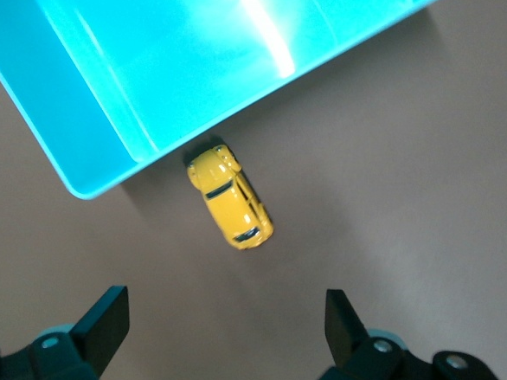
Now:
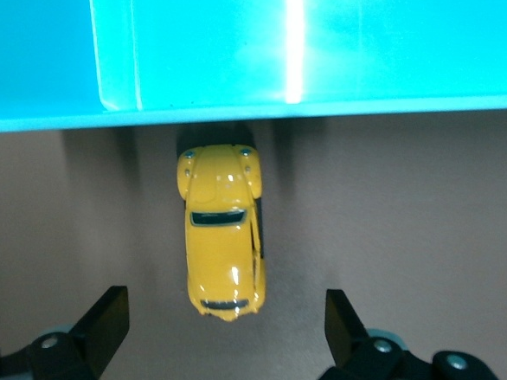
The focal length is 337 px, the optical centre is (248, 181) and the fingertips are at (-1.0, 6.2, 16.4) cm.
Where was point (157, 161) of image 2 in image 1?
[176, 177]
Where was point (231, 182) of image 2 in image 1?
[218, 168]
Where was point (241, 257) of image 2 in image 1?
[241, 205]
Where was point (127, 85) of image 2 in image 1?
[142, 143]
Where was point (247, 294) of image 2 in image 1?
[256, 224]
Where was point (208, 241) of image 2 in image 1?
[220, 204]
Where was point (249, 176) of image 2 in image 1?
[226, 160]
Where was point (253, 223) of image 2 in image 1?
[240, 184]
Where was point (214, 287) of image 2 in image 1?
[237, 229]
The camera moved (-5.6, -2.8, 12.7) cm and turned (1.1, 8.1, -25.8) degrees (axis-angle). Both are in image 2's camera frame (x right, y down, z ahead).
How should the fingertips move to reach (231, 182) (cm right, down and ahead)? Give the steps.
In image 1: (218, 168)
Lens distortion: small
Without the rotation = (218, 168) rotated by (-1.1, -8.1, 25.8) degrees = (178, 151)
Parallax in x = 178 − 231 = -53 px
Pixels from centre = 178 − 248 = -70 px
Depth = (focal length × move right − pixels from centre × move ahead) / parallax = (337 × (-5.6) − (-70) × 12.7) / (-53) = (-1887.2 − (-889)) / (-53) = -998.2 / (-53) = 18.8 cm
Right of the camera = (x − centre x) × depth / focal length = (231 − 248) × 18.8 / 337 = -0.9 cm
Down from the camera = (y − centre y) × depth / focal length = (182 − 181) × 18.8 / 337 = 0.1 cm
From the fingertips = (right, down, depth) − fingertips = (-0.9, 0.1, 18.8) − (-1.0, 6.2, 16.4) = (0.1, -6.1, 2.4) cm
Between the fingers? no
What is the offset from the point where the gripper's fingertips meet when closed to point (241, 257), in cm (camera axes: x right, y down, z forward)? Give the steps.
In image 1: (241, 205)
Lens distortion: small
Without the rotation = (241, 205) rotated by (-1.1, -8.1, 25.8) degrees = (183, 196)
Parallax in y = 196 − 257 = -61 px
Pixels from centre = 196 − 181 = 15 px
Depth = (focal length × move down − pixels from centre × move ahead) / parallax = (337 × (-2.8) − 15 × 12.7) / (-61) = (-943.6 − 190.5) / (-61) = -1134.1 / (-61) = 18.6 cm
Right of the camera = (x − centre x) × depth / focal length = (241 − 248) × 18.6 / 337 = -0.4 cm
Down from the camera = (y − centre y) × depth / focal length = (257 − 181) × 18.6 / 337 = 4.2 cm
From the fingertips = (right, down, depth) − fingertips = (-0.4, 4.2, 18.6) − (-1.0, 6.2, 16.4) = (0.6, -2.0, 2.2) cm
Between the fingers? no
